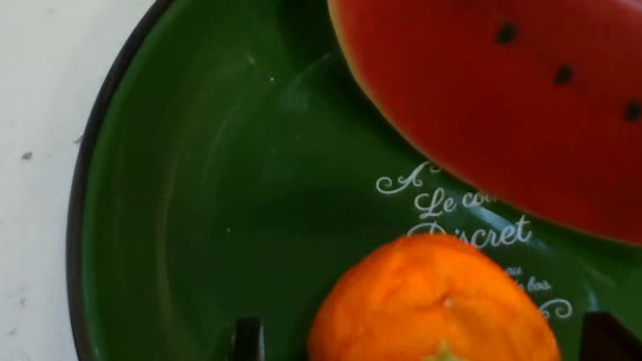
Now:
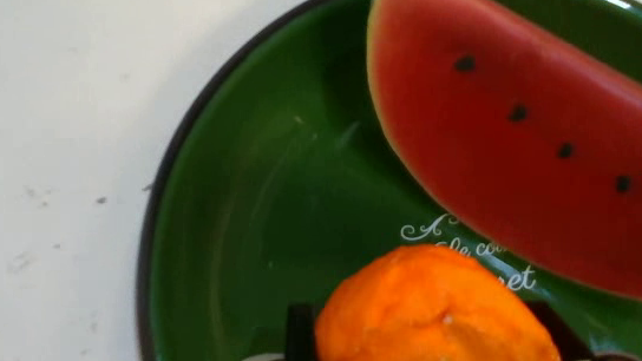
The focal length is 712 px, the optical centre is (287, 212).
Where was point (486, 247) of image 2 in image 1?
[474, 196]
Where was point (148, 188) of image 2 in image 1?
[79, 141]
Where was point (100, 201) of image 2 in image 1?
[25, 156]
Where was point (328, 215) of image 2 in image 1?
[291, 166]
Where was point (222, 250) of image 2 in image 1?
[168, 211]
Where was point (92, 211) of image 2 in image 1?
[15, 170]
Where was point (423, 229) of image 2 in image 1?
[401, 180]
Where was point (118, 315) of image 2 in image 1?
[51, 290]
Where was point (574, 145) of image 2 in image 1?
[573, 69]
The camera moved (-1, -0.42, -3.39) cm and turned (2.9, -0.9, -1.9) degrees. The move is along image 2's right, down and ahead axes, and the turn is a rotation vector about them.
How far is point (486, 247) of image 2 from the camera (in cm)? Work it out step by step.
Same point in image 1: (474, 196)
Lens distortion: small
Corrected for the turn = (474, 196) rotated by (-2.9, 0.9, 1.9) degrees = (486, 238)
Disparity in y = 238 - 247 = -9 px, too small to triangulate
Estimated depth ≈ 25.9 cm
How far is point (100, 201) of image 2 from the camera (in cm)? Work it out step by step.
Same point in image 1: (25, 156)
Lens distortion: small
Corrected for the turn = (25, 156) rotated by (-2.9, 0.9, 1.9) degrees = (40, 184)
Disparity in x = 40 - 100 = -60 px
Pixels from centre = 40 - 287 = -247 px
Depth = (focal length × move right - pixels from centre × move ahead) / disparity = (712 × (-1) - (-247) × (-3.39)) / (-60) = (-712 - 837.33) / (-60) = -1549.33 / (-60) = 25.8 cm
